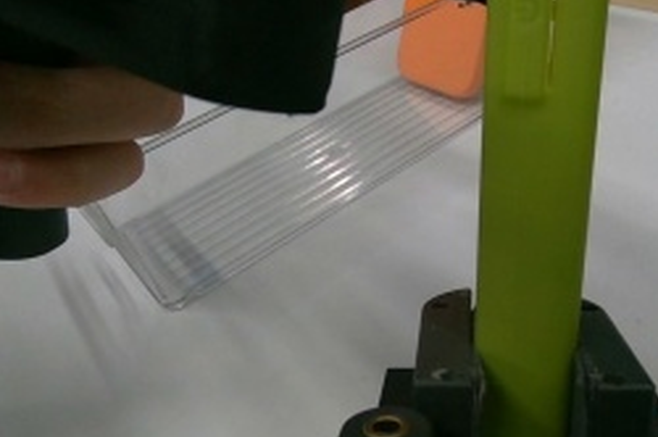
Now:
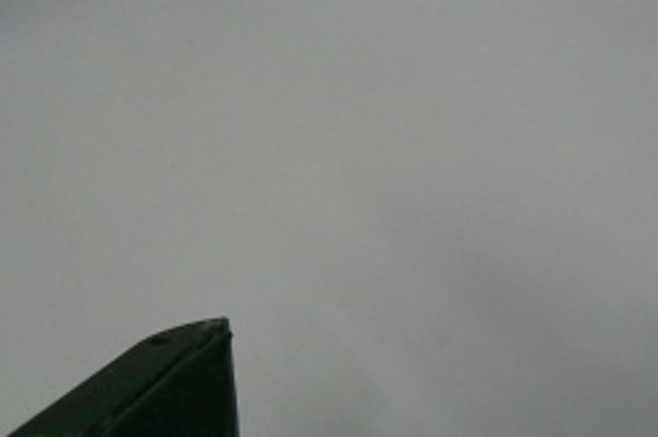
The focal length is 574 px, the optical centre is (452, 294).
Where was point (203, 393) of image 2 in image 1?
on the gripper
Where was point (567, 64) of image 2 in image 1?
out of view
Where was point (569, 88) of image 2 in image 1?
out of view
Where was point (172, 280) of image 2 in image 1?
out of view
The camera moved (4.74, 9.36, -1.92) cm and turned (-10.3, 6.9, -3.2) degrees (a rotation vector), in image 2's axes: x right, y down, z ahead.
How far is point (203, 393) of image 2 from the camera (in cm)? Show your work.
In image 1: it moves with the camera, so can't triangulate
Depth ~ 8.0 cm
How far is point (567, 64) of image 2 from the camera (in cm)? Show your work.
In image 1: out of view, so can't triangulate
Depth ~ 21.2 cm
